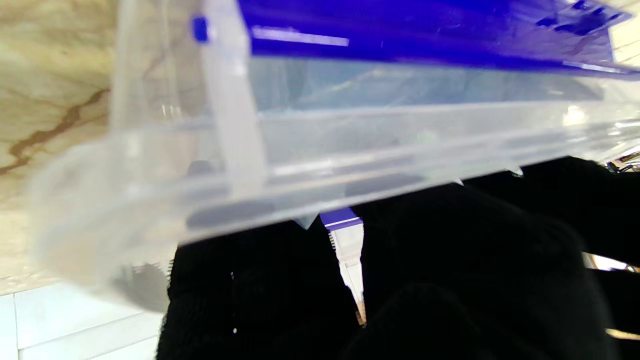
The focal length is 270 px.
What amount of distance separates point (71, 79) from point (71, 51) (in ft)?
0.04

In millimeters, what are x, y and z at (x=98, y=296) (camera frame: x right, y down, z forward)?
(-223, 118, 272)

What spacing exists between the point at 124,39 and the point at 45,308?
1.021ft

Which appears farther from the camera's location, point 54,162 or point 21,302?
point 21,302

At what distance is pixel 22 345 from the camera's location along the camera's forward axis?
9.32 inches

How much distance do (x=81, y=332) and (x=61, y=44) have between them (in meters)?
0.30

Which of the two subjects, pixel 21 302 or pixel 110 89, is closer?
pixel 110 89

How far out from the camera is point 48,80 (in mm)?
81

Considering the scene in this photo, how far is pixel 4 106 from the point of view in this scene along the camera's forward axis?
8.3 cm

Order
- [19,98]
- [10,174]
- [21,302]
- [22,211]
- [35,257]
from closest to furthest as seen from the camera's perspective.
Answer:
[19,98] → [10,174] → [22,211] → [35,257] → [21,302]

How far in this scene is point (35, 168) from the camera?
11.2cm

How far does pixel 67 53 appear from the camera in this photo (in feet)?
0.25

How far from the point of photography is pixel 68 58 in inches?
3.03

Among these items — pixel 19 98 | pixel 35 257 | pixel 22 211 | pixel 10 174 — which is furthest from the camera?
pixel 35 257

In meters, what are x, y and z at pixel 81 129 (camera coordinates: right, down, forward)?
(-0.089, -0.019, 0.101)

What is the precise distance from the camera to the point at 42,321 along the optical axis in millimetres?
248

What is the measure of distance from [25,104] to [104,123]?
0.070 ft

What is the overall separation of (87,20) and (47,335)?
0.32 metres

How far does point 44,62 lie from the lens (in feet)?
0.25

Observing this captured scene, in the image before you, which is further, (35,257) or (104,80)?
(35,257)

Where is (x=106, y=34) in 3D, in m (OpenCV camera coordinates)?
(-0.059, -0.040, 0.074)

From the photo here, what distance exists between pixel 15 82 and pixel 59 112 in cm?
1.5

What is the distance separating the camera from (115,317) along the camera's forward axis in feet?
0.89
